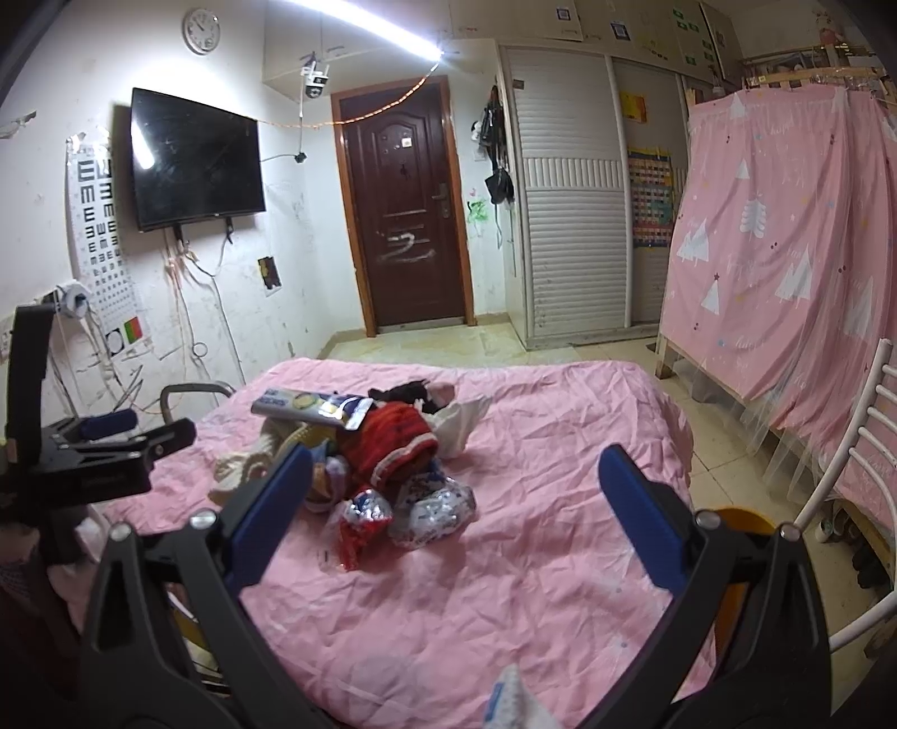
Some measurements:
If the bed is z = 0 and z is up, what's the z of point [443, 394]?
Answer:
Its height is 0.7 inches.
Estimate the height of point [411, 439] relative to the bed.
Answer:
Its height is 1.6 inches.
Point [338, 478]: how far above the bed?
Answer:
Its height is 1.1 inches.
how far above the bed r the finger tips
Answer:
The tips are 4.7 inches up.
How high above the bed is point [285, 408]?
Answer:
Its height is 2.5 inches.
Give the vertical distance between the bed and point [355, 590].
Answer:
Its height is 0.0 inches.
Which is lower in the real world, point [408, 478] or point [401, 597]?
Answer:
It's point [401, 597].
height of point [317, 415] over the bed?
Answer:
It's 2.3 inches up.
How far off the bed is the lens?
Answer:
The camera is at 8.0 inches.
